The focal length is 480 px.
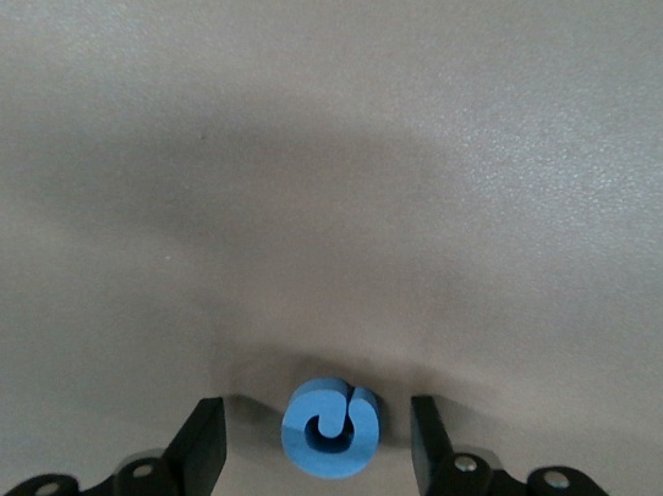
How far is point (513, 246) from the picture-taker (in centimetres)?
14.1

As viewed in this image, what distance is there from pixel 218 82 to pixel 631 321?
145mm

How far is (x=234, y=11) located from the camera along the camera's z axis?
0.136 m

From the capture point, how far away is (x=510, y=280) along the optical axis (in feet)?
0.470

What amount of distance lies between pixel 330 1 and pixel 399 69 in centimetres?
2.7

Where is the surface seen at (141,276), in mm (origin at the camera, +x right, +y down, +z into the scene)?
(-60, 9, 153)

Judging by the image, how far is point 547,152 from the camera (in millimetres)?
136

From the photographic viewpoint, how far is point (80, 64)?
0.142 m

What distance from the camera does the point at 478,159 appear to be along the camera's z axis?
0.138 metres

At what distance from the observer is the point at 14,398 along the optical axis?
0.164m

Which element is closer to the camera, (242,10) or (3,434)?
(242,10)

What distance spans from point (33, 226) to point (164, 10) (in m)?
0.079

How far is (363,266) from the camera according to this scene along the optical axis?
146 mm

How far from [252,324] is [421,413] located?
5.9 cm

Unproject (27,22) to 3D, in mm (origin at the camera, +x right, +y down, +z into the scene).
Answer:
(-90, -67, 141)

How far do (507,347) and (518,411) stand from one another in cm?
2.2

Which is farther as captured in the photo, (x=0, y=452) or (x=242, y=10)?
(x=0, y=452)

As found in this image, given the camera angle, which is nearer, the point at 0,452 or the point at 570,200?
the point at 570,200

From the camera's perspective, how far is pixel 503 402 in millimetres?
150

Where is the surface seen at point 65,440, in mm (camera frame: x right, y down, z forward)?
(-92, 67, 166)

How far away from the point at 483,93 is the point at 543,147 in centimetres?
2.4
